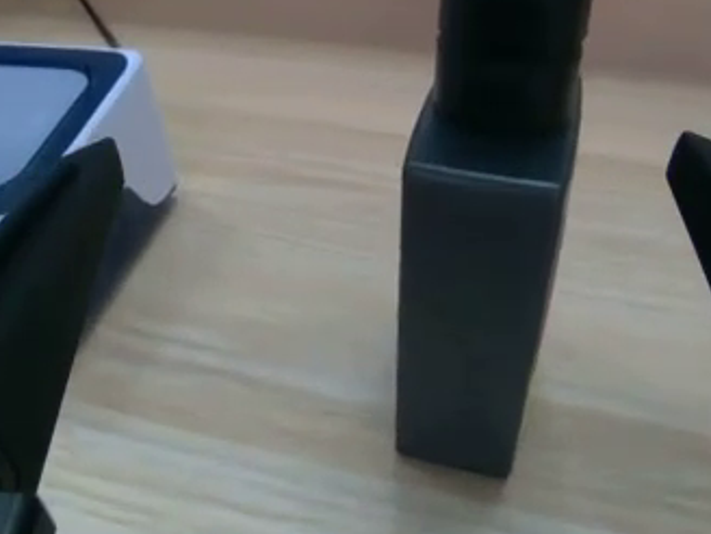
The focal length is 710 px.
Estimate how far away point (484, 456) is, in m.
0.196
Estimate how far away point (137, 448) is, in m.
0.213
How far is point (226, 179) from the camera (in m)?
0.320
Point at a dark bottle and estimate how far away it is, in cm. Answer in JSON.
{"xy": [493, 276], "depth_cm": 15.3}
